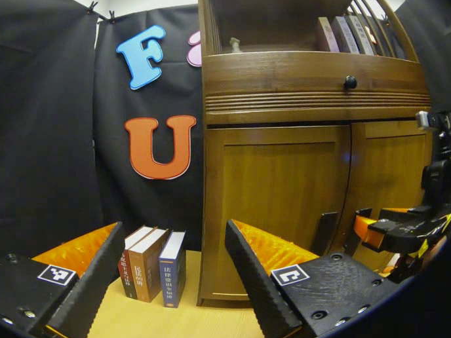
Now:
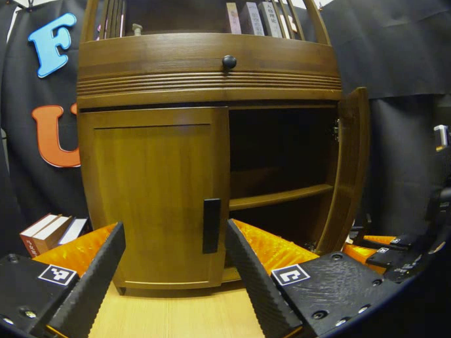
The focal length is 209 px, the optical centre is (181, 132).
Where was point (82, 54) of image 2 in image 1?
[204, 68]
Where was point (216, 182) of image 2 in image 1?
[334, 200]
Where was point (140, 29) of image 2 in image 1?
[238, 43]
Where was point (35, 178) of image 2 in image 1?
[123, 188]
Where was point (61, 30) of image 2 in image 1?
[151, 42]
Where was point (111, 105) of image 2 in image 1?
[243, 122]
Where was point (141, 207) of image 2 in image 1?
[259, 223]
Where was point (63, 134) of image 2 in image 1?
[157, 146]
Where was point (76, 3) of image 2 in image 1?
[161, 15]
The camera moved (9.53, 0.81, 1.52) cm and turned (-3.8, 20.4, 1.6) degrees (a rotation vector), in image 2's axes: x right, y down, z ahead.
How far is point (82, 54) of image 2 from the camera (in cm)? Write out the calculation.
In image 1: (204, 68)
Lens distortion: too large to triangulate
Estimated depth ≈ 33.1 cm
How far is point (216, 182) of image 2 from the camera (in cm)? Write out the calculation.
In image 1: (334, 200)
Lens distortion: too large to triangulate
Estimated depth ≈ 36.2 cm
